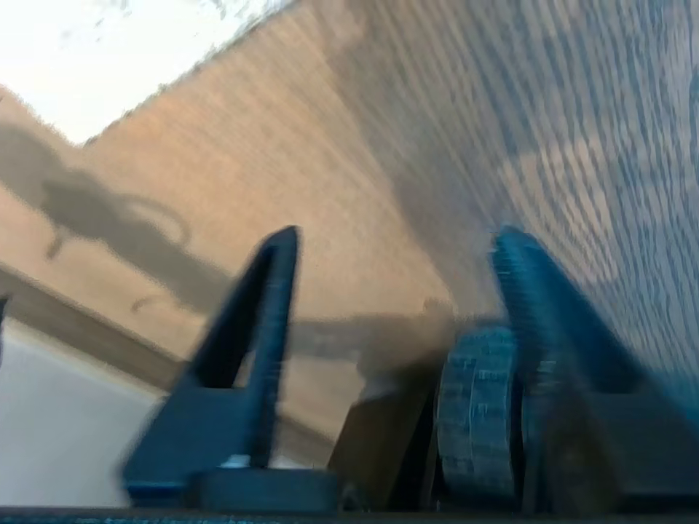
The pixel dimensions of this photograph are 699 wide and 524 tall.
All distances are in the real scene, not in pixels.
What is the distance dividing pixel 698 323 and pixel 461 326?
0.172m

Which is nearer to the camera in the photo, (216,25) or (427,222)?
(216,25)

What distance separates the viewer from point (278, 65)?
23.5 centimetres

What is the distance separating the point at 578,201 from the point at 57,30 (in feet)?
0.963

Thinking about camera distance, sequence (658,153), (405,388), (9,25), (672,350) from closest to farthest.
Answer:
(658,153) → (9,25) → (672,350) → (405,388)

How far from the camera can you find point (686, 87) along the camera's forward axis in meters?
0.181

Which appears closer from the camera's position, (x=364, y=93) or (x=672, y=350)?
(x=364, y=93)

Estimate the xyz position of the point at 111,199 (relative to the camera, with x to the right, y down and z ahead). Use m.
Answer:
(-0.206, -0.054, 0.412)

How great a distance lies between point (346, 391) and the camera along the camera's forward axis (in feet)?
2.242

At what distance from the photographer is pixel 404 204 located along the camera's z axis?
0.298 metres

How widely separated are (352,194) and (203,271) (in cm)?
24.0

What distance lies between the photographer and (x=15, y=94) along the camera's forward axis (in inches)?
12.62

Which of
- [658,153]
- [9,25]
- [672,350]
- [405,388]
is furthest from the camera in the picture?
[405,388]

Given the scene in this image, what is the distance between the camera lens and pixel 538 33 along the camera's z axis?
183 mm

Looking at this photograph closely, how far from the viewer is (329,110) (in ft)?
0.823

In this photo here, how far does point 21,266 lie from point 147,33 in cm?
53.4

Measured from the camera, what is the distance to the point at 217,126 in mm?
289

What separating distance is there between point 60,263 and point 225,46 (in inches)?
18.45

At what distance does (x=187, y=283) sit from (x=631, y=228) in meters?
0.432

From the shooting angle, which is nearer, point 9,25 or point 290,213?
point 9,25

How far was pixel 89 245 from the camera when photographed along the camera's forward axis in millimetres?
510

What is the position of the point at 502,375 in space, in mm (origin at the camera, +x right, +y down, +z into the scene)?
(106, 79, 319)

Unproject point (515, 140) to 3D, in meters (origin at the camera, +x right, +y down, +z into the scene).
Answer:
(0.082, -0.060, 0.229)
